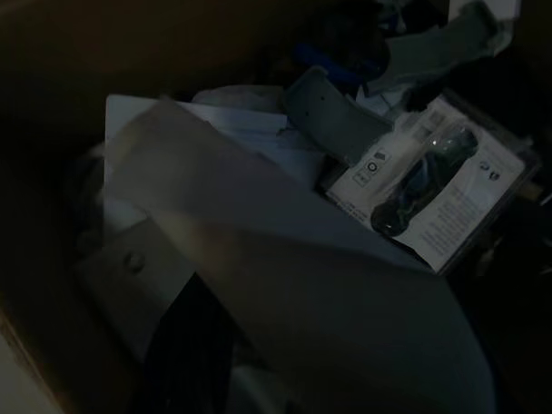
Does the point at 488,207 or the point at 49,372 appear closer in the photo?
the point at 49,372

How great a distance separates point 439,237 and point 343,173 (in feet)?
0.226

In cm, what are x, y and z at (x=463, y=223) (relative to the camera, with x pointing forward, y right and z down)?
(22.1, 11.3, 1.0)

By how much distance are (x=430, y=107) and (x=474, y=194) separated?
0.065 metres

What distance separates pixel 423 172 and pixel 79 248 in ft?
0.663

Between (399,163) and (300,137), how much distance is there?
0.217 feet

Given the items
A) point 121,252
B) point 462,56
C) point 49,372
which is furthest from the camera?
point 462,56

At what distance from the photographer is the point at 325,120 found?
0.739 feet

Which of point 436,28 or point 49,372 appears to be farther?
point 436,28

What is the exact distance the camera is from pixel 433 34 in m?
0.250

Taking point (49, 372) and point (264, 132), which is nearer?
point (49, 372)

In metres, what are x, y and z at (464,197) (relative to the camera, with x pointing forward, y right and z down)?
(0.225, 0.115, -0.006)

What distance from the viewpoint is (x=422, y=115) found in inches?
9.58

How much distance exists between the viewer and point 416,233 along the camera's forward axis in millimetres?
222

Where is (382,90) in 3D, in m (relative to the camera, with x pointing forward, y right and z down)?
(0.243, 0.071, -0.077)

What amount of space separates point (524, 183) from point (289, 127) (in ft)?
0.488

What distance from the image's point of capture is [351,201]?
23.1 centimetres

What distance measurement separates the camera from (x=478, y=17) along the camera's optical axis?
251 millimetres

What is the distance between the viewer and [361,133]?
0.763ft

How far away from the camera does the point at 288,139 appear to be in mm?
222

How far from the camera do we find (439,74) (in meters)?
0.251

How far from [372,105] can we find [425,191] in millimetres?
66

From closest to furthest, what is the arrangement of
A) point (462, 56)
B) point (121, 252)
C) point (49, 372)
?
point (49, 372) → point (121, 252) → point (462, 56)
